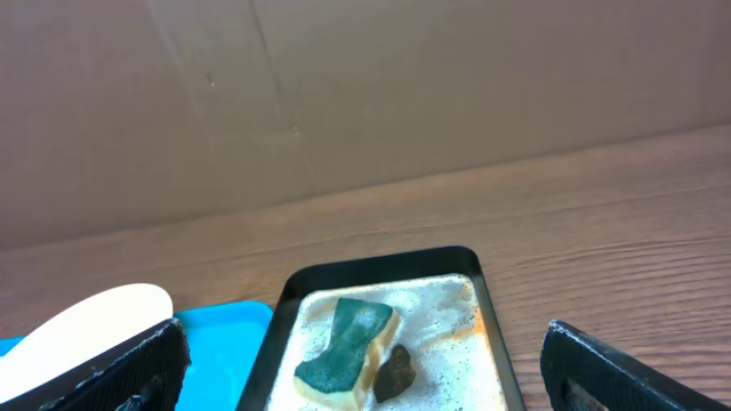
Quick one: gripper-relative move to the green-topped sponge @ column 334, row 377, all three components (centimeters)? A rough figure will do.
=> 2 left, 15 down, 12 forward
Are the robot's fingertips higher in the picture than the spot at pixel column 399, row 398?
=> yes
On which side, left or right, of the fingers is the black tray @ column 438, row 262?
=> right
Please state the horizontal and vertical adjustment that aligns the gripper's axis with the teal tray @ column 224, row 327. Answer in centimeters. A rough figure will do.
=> 15 left, 21 down
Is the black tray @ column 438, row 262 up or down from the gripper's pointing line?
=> down
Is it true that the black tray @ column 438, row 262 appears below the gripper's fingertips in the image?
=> no
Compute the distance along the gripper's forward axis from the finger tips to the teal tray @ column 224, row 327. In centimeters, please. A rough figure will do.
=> 23
